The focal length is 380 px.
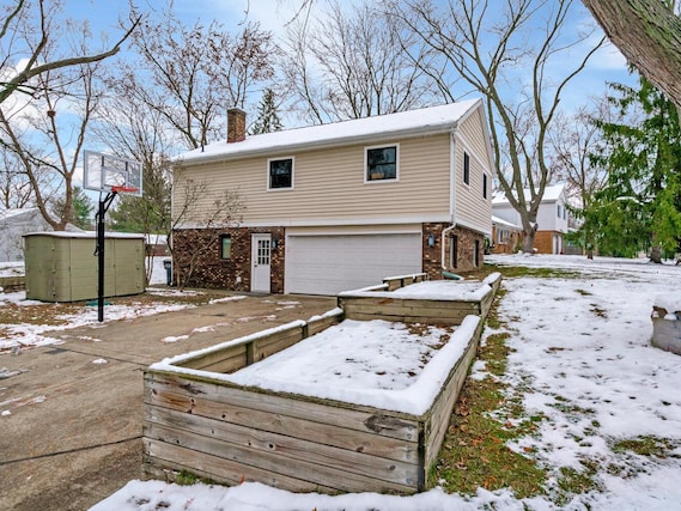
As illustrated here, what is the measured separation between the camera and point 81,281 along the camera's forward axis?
964cm

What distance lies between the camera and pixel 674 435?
8.24 feet

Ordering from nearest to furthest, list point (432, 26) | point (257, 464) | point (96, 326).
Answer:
1. point (257, 464)
2. point (96, 326)
3. point (432, 26)

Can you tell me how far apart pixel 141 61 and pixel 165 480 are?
68.0ft

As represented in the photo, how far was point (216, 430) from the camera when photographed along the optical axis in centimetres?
216

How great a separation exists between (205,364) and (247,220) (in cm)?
1051

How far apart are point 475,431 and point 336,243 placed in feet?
30.2

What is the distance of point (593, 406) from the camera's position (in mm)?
2969

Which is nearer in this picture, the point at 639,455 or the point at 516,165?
the point at 639,455

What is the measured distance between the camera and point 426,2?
59.0 ft

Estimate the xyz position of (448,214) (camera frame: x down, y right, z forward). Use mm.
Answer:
(-1061, 2800, 9933)

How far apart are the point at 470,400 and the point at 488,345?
1689 millimetres

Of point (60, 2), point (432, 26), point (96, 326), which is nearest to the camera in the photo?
point (96, 326)

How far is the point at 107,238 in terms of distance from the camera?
1013 cm

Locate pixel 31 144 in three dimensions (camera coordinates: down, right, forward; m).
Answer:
(-5.90, -16.37, 19.87)

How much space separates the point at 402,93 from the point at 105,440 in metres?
23.6

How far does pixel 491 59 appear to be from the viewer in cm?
1971

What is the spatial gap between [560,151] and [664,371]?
30148mm

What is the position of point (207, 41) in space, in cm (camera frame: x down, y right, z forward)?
(-1068, -663, 1882)

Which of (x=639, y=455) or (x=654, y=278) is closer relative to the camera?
(x=639, y=455)

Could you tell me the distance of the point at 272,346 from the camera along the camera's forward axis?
11.8 feet

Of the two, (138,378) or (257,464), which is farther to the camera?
(138,378)

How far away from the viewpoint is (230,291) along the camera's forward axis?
1291 centimetres
